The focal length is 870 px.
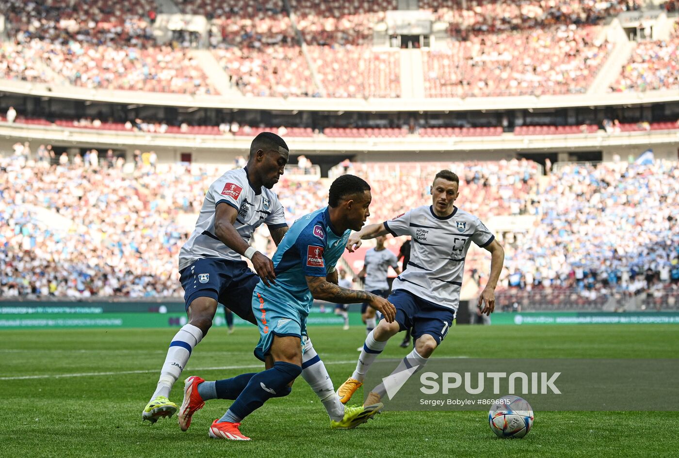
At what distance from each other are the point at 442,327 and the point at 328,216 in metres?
2.79

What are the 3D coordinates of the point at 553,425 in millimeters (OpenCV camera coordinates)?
(1828, 1685, 7469)

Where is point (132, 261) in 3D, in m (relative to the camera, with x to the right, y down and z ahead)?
(-9.44, 1.48, 39.75)

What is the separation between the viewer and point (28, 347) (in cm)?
2091

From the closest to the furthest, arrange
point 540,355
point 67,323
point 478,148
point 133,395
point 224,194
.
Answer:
point 224,194, point 133,395, point 540,355, point 67,323, point 478,148

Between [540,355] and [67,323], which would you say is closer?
[540,355]

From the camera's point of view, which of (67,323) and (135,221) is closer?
(67,323)

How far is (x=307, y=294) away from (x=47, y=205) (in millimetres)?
36812

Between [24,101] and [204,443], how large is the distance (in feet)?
150

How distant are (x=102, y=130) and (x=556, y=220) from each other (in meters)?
25.6

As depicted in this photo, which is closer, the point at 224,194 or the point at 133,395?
the point at 224,194

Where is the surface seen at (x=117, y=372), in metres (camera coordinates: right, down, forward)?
(-3.42, 2.22, 13.46)

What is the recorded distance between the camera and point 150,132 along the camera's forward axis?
168 ft

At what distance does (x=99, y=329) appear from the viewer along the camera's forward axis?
32.0 m

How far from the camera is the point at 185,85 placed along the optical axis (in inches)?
2032

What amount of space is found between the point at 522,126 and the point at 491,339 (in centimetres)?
3245

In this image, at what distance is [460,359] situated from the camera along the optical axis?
605 inches

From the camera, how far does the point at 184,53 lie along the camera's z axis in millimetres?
53812

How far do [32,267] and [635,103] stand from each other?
34650 mm

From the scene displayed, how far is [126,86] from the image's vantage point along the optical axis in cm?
5006

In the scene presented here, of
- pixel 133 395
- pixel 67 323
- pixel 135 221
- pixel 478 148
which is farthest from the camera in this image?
pixel 478 148

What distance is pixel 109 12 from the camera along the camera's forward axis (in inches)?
2093

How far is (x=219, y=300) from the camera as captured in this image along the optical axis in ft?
24.8
